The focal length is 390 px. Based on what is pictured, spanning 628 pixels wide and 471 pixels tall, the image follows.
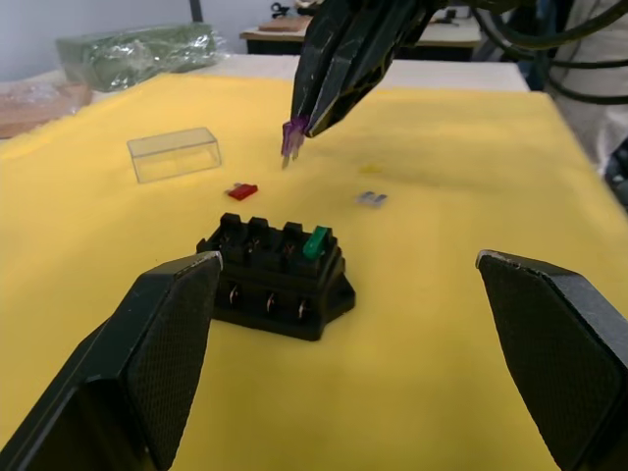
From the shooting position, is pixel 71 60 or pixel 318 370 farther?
pixel 71 60

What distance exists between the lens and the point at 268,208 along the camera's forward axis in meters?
0.261

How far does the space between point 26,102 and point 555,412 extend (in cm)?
61.6

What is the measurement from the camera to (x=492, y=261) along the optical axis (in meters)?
0.094

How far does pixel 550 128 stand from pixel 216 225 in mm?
331

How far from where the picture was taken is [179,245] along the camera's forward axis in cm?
23.1

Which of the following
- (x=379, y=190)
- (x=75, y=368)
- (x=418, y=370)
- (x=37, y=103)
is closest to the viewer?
(x=75, y=368)

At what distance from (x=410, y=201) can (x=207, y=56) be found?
569mm

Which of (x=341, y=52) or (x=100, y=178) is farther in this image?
(x=100, y=178)

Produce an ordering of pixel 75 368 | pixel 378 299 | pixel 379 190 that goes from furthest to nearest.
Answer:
pixel 379 190 > pixel 378 299 > pixel 75 368

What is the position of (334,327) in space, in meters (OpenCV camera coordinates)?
(0.010, 0.044, 0.171)

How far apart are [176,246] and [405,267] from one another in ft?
0.437

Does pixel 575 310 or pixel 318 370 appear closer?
pixel 575 310

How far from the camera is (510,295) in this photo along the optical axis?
0.087 meters

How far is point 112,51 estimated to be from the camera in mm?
560

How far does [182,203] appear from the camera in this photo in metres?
0.274

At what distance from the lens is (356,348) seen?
16.1 centimetres

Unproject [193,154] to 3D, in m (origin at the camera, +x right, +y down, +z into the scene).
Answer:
(-0.098, -0.061, 0.322)

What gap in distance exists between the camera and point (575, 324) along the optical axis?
0.214 ft

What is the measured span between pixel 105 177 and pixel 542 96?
0.480 meters

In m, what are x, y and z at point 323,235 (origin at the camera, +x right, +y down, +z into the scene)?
(0.005, 0.003, 0.175)

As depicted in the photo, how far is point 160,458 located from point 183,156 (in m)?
0.282

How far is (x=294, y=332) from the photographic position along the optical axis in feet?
0.545
